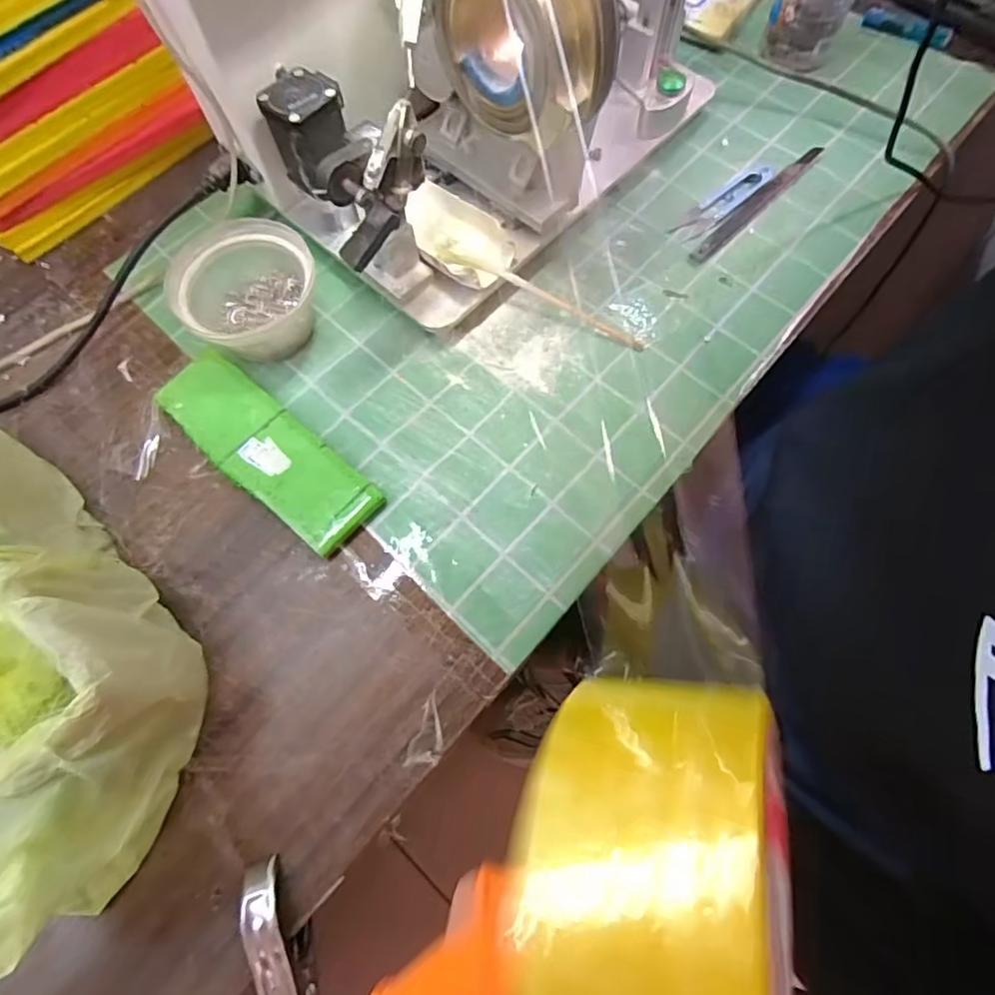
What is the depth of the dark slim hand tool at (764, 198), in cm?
45.3
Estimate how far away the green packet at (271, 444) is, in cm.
38.5
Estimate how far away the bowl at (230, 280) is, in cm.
40.7
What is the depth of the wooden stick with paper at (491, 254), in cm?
40.7
